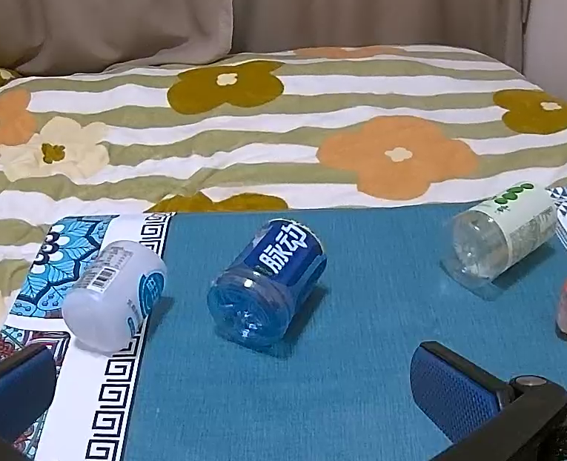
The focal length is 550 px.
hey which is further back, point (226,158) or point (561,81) Probably point (561,81).
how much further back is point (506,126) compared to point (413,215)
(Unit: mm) It's 519 millimetres deeper.
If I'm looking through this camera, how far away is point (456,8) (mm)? Around 1534 millimetres.
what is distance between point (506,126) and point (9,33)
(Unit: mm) About 1387 millimetres.
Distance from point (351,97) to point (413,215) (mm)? Just about 673 millimetres.
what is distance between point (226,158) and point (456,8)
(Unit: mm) It's about 987 millimetres.
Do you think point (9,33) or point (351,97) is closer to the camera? Point (351,97) is closest.
